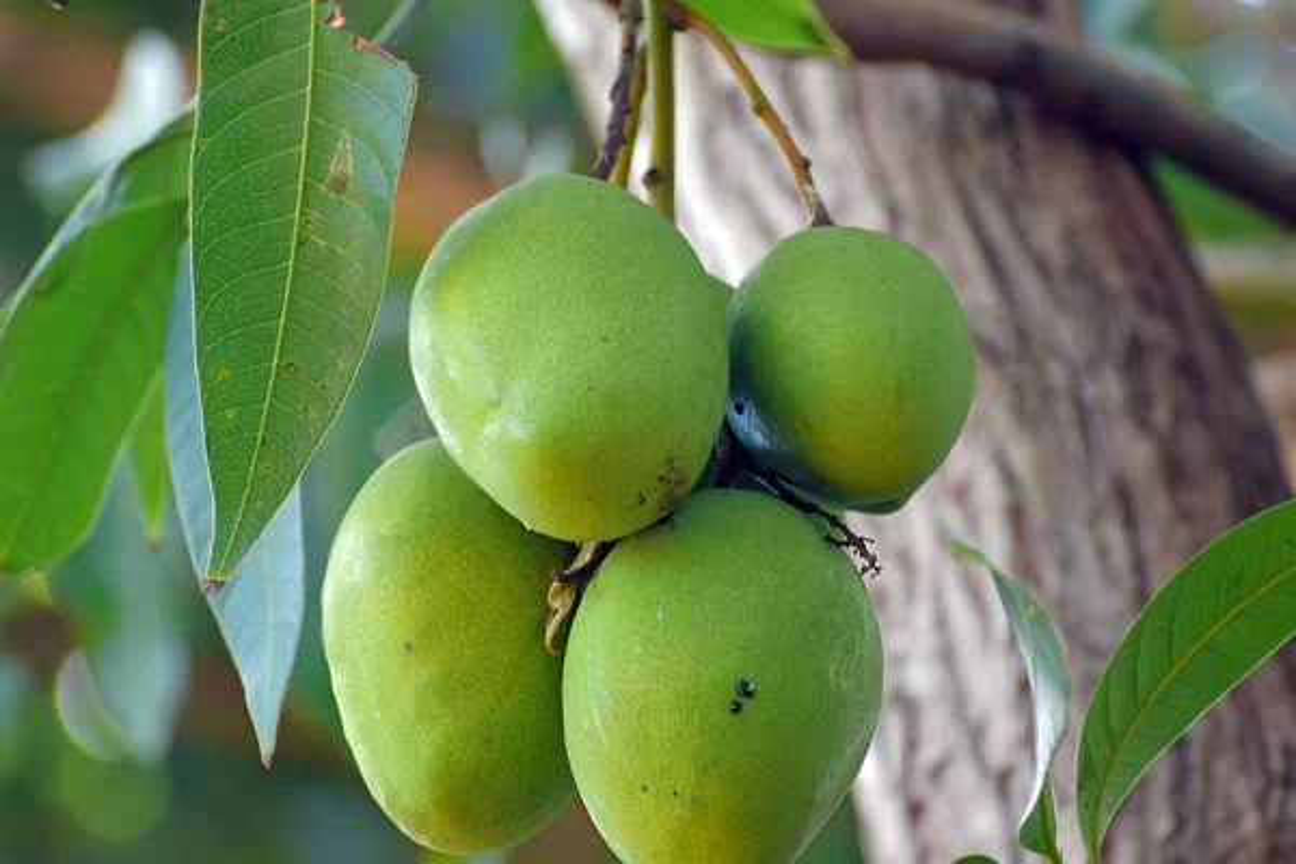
Prompt: Estimate the distance between the camera and the green mango at x=446, y=657. I need it in cm.
Response: 55.6 cm

Prompt: camera to the twig at x=770, y=480 distance pls
I need it in cm.
Response: 59.3 cm

Prompt: Depth comparison between pixel x=642, y=605 and the mango leaf at x=262, y=569: which is farther?
Response: the mango leaf at x=262, y=569

Prompt: If I'm looking through this camera, how far away is pixel x=372, y=733, in cm?
Response: 56.2 cm

